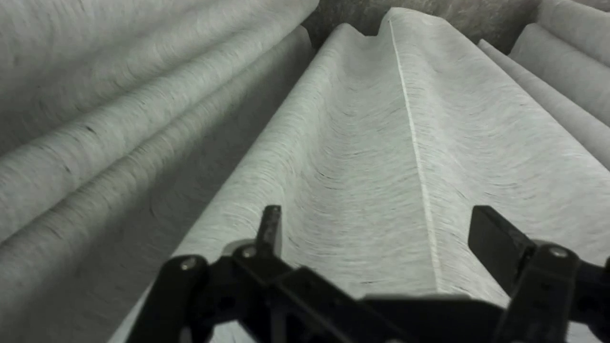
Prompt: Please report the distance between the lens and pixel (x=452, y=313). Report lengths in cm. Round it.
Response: Approximately 9 centimetres.

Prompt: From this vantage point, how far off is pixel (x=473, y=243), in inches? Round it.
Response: Somewhere near 6 inches.

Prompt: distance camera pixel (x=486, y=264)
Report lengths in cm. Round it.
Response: Approximately 14 centimetres.

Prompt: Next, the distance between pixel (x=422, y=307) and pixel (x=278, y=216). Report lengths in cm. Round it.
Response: Best guess: 7 centimetres.

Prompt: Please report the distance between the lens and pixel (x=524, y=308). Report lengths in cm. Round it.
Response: Its depth is about 8 centimetres.

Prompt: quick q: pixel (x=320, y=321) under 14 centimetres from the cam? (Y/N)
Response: Y

